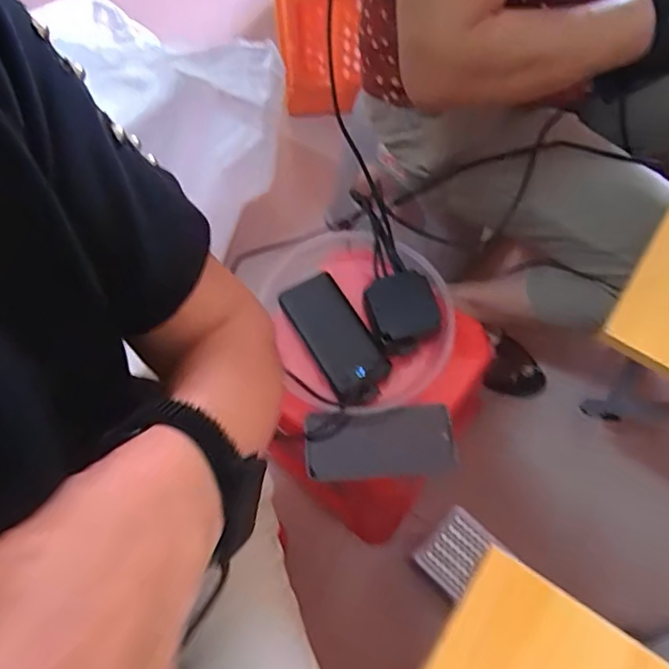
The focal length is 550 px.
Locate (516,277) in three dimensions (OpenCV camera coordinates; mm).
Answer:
(252, -79, 760)

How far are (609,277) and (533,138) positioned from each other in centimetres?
17.9

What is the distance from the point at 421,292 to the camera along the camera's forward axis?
2.083 feet

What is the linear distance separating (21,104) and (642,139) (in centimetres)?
77.0

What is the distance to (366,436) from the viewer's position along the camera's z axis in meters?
0.625

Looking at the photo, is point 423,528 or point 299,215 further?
point 299,215

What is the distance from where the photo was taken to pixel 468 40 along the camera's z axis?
0.436 meters

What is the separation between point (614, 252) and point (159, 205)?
1.676ft

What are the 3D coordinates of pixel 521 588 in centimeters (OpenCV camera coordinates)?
(11.8, 16.0, 34.7)

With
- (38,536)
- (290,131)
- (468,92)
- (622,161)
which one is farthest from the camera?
(290,131)

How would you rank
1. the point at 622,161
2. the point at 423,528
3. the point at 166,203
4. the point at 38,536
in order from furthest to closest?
the point at 423,528 → the point at 622,161 → the point at 166,203 → the point at 38,536

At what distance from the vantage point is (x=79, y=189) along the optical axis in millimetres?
216

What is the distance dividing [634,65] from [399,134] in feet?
0.815

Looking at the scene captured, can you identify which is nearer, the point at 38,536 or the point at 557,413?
the point at 38,536

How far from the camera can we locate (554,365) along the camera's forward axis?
903 mm

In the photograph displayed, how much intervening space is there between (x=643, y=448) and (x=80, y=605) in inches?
36.87

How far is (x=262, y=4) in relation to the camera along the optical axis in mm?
1513

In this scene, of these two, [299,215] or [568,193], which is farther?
[299,215]

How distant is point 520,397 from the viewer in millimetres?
940

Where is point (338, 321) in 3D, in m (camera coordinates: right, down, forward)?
(0.005, -0.015, 0.649)

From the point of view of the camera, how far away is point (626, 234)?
57.9 centimetres

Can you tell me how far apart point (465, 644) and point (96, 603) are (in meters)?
0.290

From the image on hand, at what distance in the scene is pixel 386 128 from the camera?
2.172 feet
